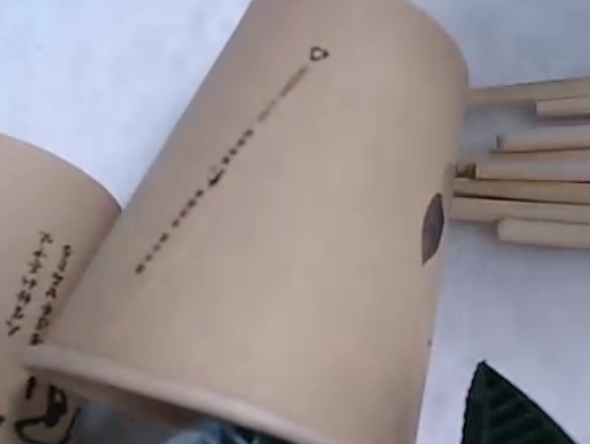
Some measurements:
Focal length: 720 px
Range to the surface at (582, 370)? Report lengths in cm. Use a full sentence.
The surface at (582, 370) has a depth from the camera of 14.6 cm.
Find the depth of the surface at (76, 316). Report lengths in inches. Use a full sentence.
The surface at (76, 316) is at a depth of 4.2 in.
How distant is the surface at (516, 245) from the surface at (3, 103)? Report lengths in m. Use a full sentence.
The distance from the surface at (3, 103) to the surface at (516, 245) is 0.133 m.
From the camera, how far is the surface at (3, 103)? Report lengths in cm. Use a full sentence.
Relative to the camera, the surface at (3, 103) sits at a depth of 19.0 cm.
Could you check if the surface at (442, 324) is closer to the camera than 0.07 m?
No.
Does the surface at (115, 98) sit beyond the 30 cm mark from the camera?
No.
